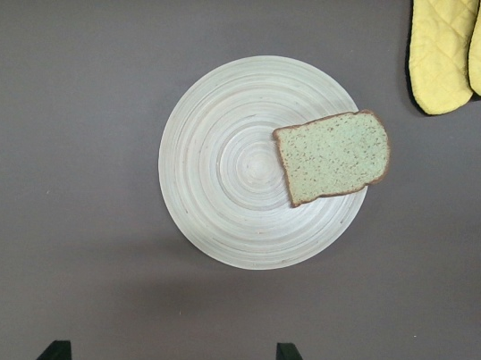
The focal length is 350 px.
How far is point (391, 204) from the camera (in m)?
0.534
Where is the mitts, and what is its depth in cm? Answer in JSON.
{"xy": [446, 49], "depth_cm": 48.5}
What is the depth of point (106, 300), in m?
0.552
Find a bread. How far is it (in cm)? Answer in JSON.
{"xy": [333, 156], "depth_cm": 47.7}
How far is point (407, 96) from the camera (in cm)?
51.1
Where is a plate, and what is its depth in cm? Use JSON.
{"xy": [240, 170], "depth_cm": 51.5}
